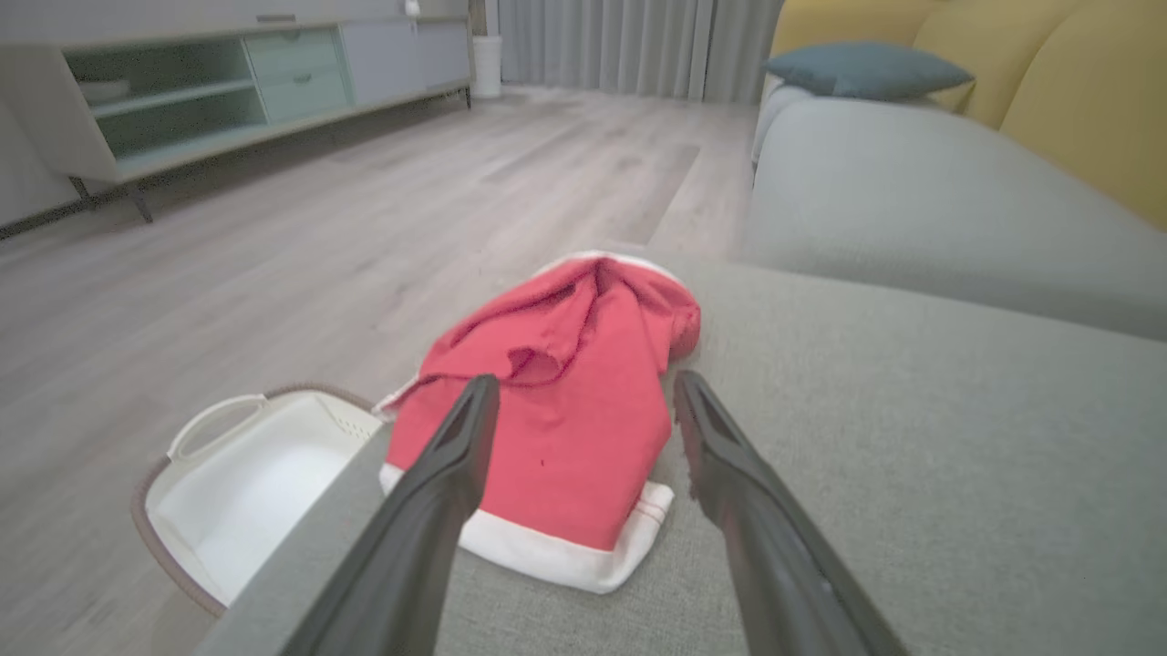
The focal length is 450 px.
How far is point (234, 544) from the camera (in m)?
0.488
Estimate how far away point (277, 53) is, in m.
1.585
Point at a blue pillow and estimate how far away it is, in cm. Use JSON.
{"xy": [852, 69], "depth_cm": 131.1}
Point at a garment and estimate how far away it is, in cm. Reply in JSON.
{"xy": [577, 338], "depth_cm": 25.1}
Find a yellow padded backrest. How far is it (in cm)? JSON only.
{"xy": [1063, 128], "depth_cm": 91.7}
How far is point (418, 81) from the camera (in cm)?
229.8
